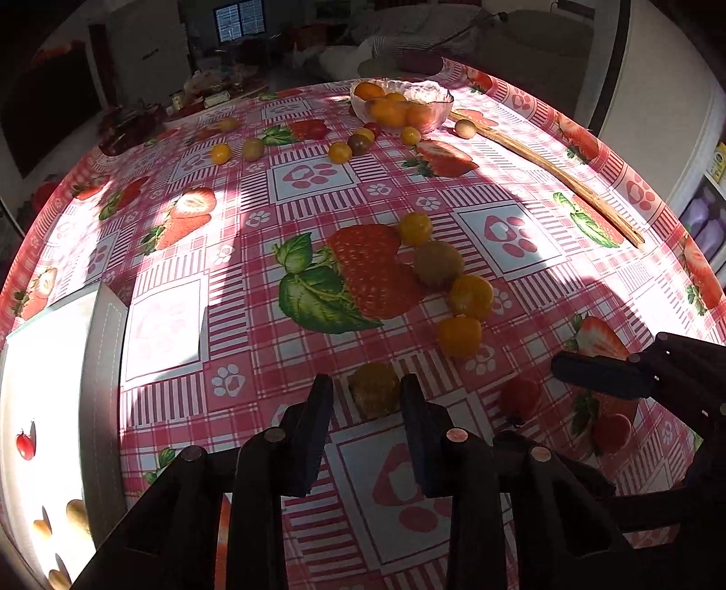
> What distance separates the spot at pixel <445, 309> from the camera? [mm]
I'd say 149 mm.
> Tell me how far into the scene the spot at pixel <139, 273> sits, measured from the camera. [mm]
Around 170 mm.
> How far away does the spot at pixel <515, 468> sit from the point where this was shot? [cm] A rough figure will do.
About 6 cm from the camera.
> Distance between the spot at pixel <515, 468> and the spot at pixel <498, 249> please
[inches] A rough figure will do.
~6 in
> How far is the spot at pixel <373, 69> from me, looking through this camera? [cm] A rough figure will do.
The depth is 92 cm.
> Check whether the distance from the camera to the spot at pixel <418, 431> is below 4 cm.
No
